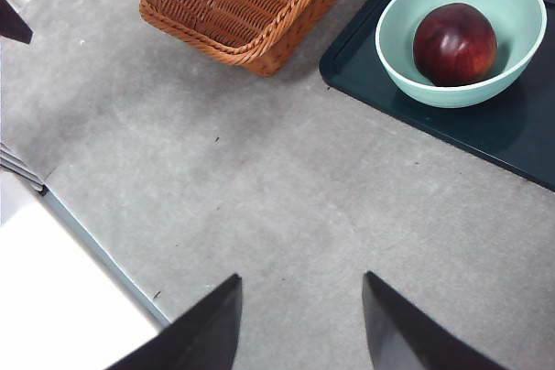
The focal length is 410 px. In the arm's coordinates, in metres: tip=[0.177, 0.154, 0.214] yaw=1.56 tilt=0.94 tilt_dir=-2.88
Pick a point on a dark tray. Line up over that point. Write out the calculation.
Dark tray: pixel (539, 125)
Where the gripper would land: (398, 363)
Error right in the picture ~ 0.125 m
Error up in the picture ~ 0.161 m
Picture right, in the arm's axes = (cos(yaw), sin(yaw)) = (cos(1.56), sin(1.56)) = (0.011, 1.000)
Picture up, in the arm's axes = (-sin(yaw), cos(yaw)) = (-1.000, 0.011)
Move = error right * picture right + error up * picture up = 0.125 * (0.011, 1.000) + 0.161 * (-1.000, 0.011) = (-0.160, 0.127) m
Target = tip + move = (0.177, 0.154) + (-0.160, 0.127) = (0.017, 0.281) m
Distance to move = sqrt((-0.160)**2 + 0.127**2) = 0.204 m
Lined up to begin with (within 0.02 m)? 0.204 >= 0.02, so no
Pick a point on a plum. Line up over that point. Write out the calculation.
Plum: pixel (455, 42)
Where the gripper would land: (398, 363)
Error right in the picture ~ 0.075 m
Error up in the picture ~ 0.208 m
Picture right, in the arm's axes = (cos(yaw), sin(yaw)) = (cos(1.56), sin(1.56)) = (0.011, 1.000)
Picture up, in the arm's axes = (-sin(yaw), cos(yaw)) = (-1.000, 0.011)
Move = error right * picture right + error up * picture up = 0.075 * (0.011, 1.000) + 0.208 * (-1.000, 0.011) = (-0.207, 0.077) m
Target = tip + move = (0.177, 0.154) + (-0.207, 0.077) = (-0.030, 0.231) m
Distance to move = sqrt((-0.207)**2 + 0.077**2) = 0.221 m
Lined up to begin with (within 0.02 m)? 0.221 >= 0.02, so no
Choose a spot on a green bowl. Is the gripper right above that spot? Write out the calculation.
Green bowl: pixel (396, 58)
Where the gripper would land: (398, 363)
Error right in the picture ~ 0.031 m
Error up in the picture ~ 0.230 m
Picture right, in the arm's axes = (cos(yaw), sin(yaw)) = (cos(1.56), sin(1.56)) = (0.011, 1.000)
Picture up, in the arm's axes = (-sin(yaw), cos(yaw)) = (-1.000, 0.011)
Move = error right * picture right + error up * picture up = 0.031 * (0.011, 1.000) + 0.230 * (-1.000, 0.011) = (-0.230, 0.034) m
Target = tip + move = (0.177, 0.154) + (-0.230, 0.034) = (-0.053, 0.188) m
Distance to move = sqrt((-0.230)**2 + 0.034**2) = 0.232 m
Lined up (within 0.02 m)? 0.232 >= 0.02, so no
